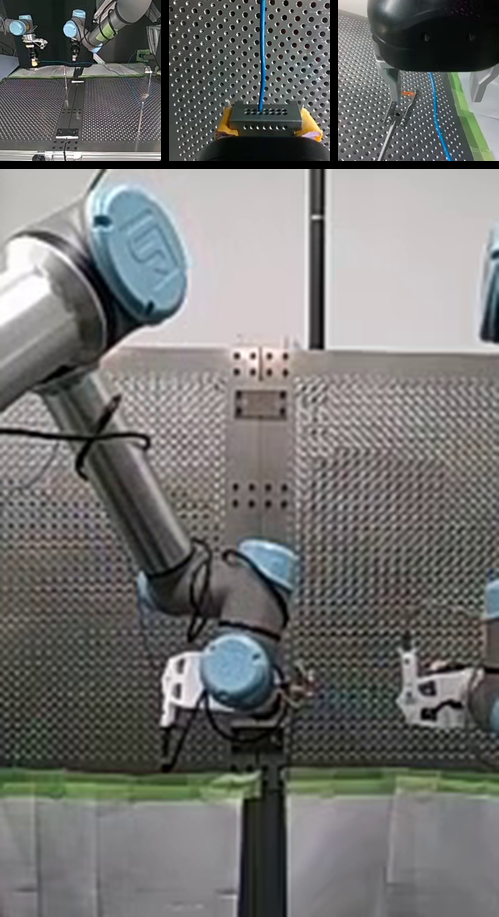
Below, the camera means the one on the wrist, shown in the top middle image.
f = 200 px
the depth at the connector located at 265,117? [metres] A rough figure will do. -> About 0.11 metres from the camera.
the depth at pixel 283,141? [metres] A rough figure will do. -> About 0.08 metres from the camera.
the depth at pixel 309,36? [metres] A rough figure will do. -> About 0.31 metres from the camera.
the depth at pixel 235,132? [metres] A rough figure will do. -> About 0.12 metres from the camera.
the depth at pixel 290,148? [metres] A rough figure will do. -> About 0.08 metres from the camera.
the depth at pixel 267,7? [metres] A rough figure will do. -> About 0.31 metres from the camera.
